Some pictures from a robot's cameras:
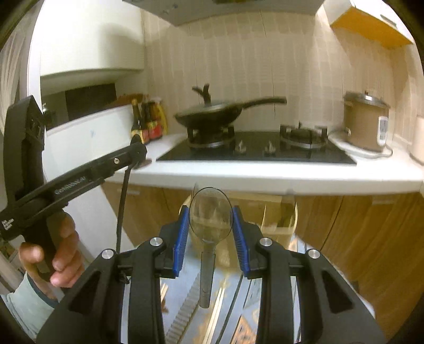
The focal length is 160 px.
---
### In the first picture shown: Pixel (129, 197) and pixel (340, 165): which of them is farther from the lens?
Pixel (129, 197).

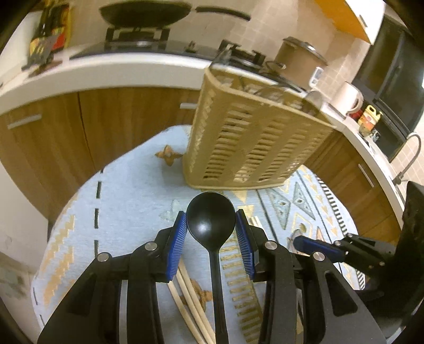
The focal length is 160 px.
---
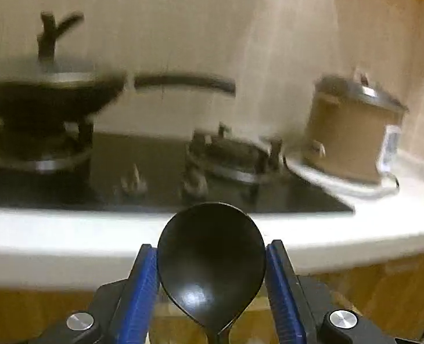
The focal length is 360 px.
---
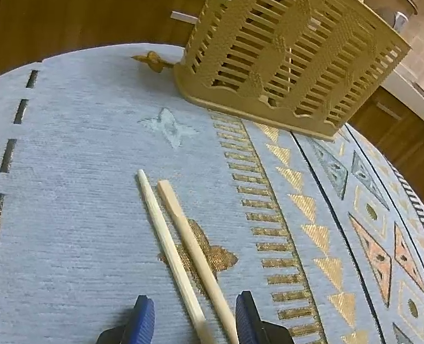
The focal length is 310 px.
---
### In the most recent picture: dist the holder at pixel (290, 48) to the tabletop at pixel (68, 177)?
18.6 cm.

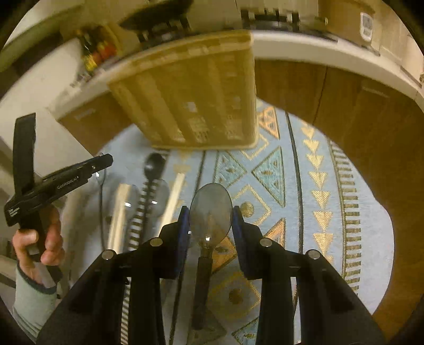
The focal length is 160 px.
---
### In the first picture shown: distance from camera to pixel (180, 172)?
48.6 cm.

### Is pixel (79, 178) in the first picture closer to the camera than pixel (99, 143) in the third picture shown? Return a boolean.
True

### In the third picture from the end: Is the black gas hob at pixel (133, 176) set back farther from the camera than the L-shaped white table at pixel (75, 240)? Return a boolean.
True

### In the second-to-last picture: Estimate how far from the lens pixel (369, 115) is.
67.3 cm.

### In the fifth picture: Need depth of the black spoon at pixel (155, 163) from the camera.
23.3 cm.

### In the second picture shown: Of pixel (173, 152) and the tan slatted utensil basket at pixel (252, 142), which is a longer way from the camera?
Pixel (173, 152).

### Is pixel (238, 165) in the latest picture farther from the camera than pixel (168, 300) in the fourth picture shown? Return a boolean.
True

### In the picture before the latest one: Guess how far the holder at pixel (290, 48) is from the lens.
22.6 cm.

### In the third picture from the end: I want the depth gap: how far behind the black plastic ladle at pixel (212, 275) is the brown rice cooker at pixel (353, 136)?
71.7 cm.

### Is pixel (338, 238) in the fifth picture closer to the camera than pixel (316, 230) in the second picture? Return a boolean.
True

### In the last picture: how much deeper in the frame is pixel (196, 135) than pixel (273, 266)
16.1 cm.

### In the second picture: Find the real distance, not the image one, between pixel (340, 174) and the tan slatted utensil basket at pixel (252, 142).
83.7 cm.

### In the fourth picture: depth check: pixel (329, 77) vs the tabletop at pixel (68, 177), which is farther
Pixel (329, 77).

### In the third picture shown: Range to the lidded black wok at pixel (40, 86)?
45.5 cm.

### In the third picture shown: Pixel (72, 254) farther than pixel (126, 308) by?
27.3 cm.

